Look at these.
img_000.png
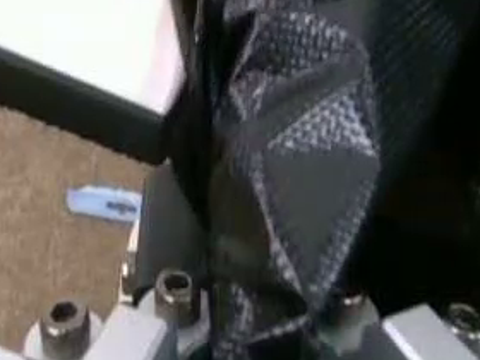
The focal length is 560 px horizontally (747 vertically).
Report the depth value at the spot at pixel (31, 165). 50.9 centimetres
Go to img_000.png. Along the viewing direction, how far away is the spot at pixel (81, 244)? 50.5 centimetres
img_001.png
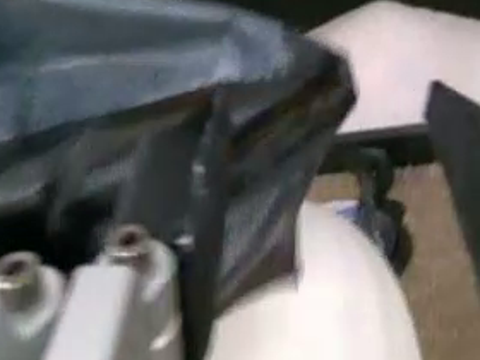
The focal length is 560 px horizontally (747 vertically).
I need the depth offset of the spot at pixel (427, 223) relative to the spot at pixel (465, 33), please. 11.1 centimetres
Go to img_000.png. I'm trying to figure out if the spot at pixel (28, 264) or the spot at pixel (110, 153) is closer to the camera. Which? the spot at pixel (28, 264)
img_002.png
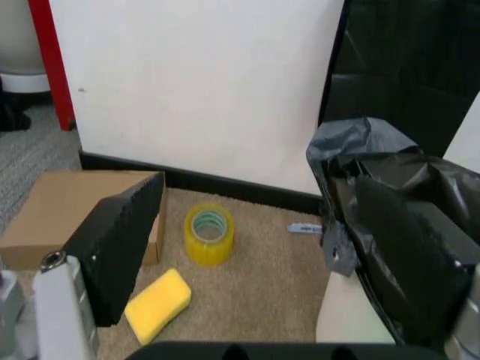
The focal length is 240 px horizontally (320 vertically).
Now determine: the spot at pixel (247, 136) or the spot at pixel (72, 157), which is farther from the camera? the spot at pixel (72, 157)
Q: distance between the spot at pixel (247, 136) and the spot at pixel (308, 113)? 15.8 centimetres
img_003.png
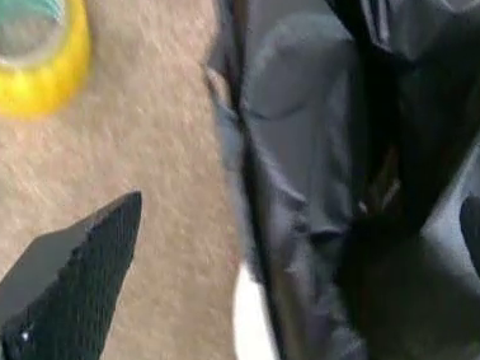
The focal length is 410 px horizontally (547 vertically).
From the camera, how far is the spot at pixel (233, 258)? 41.3 centimetres
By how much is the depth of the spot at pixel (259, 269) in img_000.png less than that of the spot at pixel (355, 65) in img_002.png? 41.1 centimetres
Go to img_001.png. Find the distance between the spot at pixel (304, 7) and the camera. 51.9 centimetres
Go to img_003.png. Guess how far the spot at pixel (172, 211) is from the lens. 41.9 centimetres
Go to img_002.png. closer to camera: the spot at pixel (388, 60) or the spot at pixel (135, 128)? the spot at pixel (388, 60)
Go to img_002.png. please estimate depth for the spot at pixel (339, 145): 40.6 centimetres
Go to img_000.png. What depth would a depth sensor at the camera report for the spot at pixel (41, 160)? 51.7 centimetres
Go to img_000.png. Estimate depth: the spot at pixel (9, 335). 43.5 centimetres
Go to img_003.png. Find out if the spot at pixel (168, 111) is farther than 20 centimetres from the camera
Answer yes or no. yes
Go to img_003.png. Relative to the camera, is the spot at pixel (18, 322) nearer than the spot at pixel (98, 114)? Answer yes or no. yes
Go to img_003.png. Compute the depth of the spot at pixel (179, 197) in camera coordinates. 42.5 centimetres
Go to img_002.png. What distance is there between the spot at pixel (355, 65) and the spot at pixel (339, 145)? 18.1 centimetres
